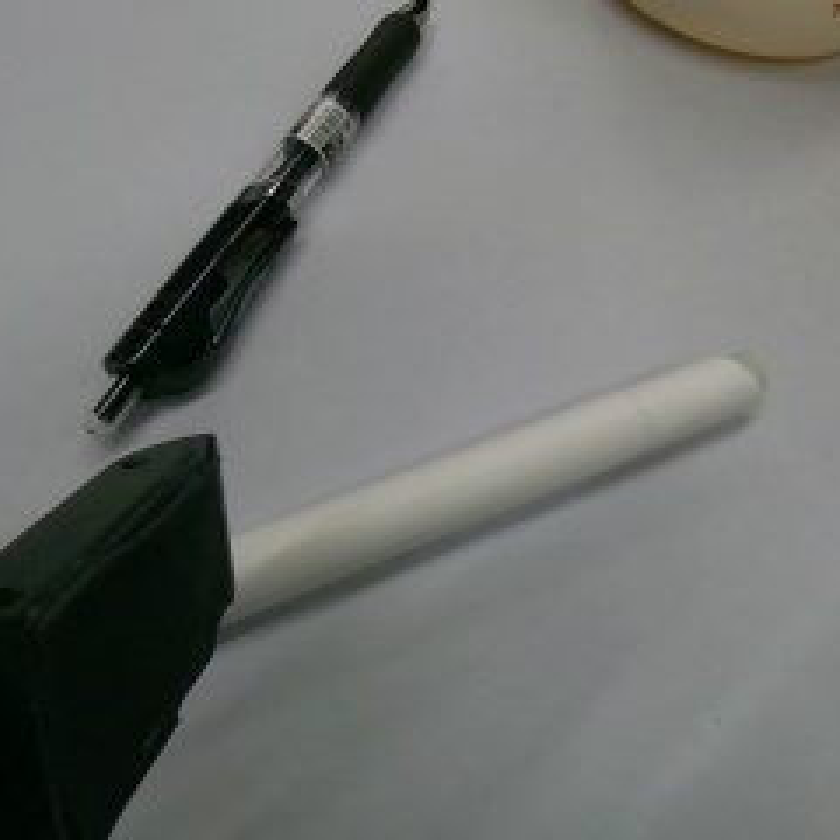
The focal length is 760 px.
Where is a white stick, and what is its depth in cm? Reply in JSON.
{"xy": [442, 498], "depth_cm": 12.9}
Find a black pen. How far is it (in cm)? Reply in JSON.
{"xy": [159, 358], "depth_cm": 13.6}
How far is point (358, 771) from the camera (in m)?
0.114
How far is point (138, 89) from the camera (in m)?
0.187
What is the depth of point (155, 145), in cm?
17.7
